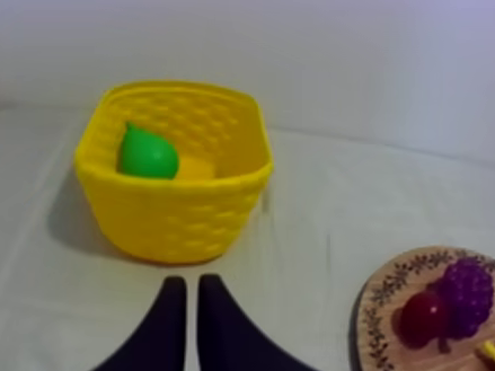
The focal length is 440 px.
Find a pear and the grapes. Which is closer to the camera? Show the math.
Pear: pixel (147, 153), depth ≈ 51.9 cm
Grapes: pixel (467, 296), depth ≈ 37.0 cm
Compare the depths: 37.0 < 51.9
Answer: grapes
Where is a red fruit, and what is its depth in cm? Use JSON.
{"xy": [423, 318], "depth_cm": 36.6}
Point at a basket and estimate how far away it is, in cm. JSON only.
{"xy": [179, 214], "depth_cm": 39.7}
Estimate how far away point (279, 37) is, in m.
0.62
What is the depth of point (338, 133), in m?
0.71
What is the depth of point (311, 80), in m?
0.66
